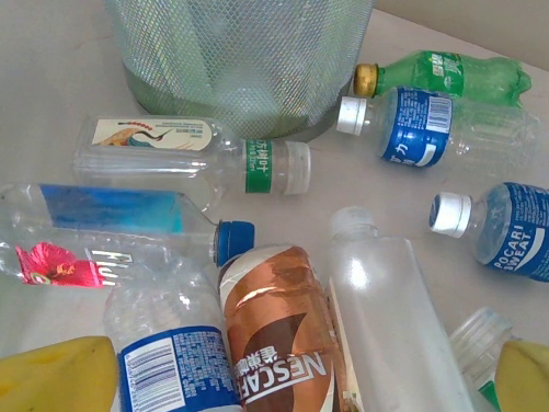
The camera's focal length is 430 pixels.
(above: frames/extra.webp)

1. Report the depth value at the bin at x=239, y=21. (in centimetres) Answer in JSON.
{"result_cm": 27.4}
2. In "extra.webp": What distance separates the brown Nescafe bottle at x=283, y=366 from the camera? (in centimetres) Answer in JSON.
{"result_cm": 20.6}
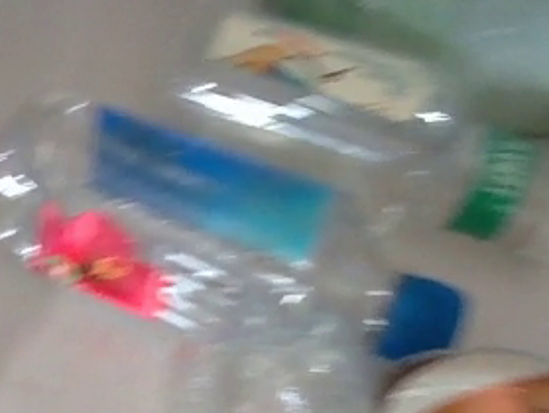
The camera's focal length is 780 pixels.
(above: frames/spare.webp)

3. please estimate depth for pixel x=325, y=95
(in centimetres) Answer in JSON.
{"result_cm": 27.9}
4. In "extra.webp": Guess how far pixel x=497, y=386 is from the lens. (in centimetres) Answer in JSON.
{"result_cm": 9.2}
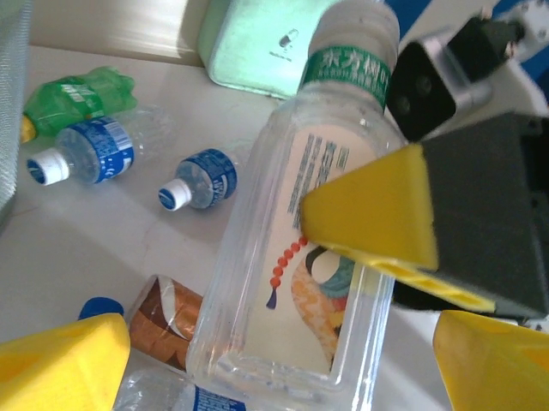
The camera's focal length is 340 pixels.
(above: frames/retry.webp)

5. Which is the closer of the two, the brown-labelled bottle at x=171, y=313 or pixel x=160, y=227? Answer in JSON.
{"result": "brown-labelled bottle at x=171, y=313"}
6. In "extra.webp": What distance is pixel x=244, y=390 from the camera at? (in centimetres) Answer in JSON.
{"result_cm": 21.3}
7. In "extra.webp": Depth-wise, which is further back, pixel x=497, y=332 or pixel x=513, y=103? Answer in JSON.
{"result": "pixel x=513, y=103"}
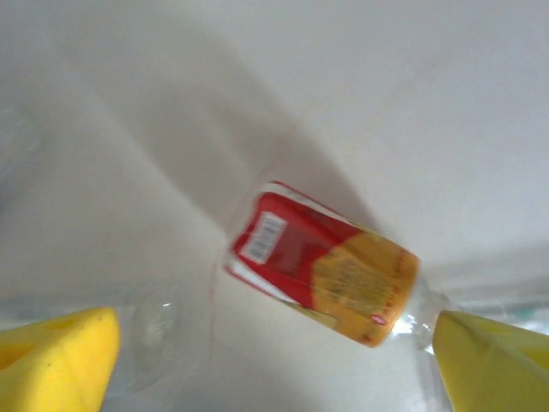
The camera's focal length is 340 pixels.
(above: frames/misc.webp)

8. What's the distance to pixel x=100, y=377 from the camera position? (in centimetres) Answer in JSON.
{"result_cm": 8.6}
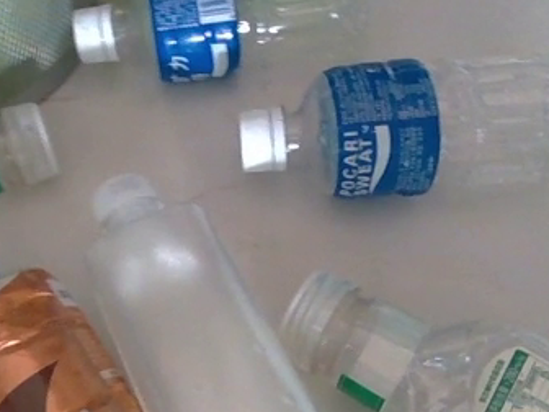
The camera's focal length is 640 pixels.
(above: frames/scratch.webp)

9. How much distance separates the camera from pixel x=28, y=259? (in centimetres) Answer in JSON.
{"result_cm": 31.3}
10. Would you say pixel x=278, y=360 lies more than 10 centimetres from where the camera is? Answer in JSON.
{"result": true}
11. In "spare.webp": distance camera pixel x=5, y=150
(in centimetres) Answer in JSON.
{"result_cm": 24.5}
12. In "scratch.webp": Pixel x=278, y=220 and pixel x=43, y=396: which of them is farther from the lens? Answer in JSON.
{"result": "pixel x=278, y=220"}
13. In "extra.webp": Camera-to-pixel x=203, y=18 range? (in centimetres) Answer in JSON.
{"result_cm": 27.5}
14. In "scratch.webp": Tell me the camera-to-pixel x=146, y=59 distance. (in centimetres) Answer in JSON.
{"result_cm": 35.6}
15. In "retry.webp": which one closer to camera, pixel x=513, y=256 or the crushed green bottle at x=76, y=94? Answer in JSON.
{"result": "pixel x=513, y=256"}
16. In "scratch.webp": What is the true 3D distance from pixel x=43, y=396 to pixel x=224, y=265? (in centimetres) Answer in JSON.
{"result_cm": 8.3}
